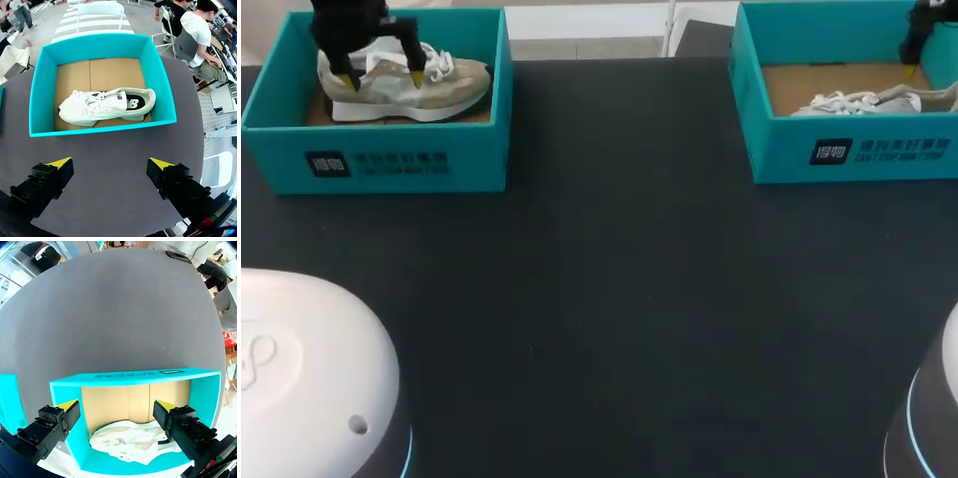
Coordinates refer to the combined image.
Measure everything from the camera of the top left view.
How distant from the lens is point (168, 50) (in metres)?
1.41

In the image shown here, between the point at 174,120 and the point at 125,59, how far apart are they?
313 mm

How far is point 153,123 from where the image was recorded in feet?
0.75

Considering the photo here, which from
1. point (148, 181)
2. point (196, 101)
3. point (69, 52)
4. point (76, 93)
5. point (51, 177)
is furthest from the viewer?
point (196, 101)

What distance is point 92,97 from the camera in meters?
0.27

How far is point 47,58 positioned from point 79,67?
13.6 cm

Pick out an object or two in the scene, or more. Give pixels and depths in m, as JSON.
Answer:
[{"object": "white shoe", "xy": [103, 106], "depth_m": 0.260}]

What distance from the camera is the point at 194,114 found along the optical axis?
1.335 feet

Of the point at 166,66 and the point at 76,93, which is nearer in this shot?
the point at 76,93

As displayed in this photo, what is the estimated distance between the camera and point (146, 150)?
0.36 m

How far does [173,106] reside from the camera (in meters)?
0.24

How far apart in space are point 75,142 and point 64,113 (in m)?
0.11

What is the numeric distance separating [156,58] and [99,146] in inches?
13.43

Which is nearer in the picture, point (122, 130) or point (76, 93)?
point (76, 93)

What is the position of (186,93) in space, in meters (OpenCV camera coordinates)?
(0.328, -0.124, 0.417)

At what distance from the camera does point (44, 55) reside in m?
0.24

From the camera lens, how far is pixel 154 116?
1.160ft

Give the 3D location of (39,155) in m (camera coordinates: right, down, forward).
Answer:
(-0.306, 0.145, 0.306)
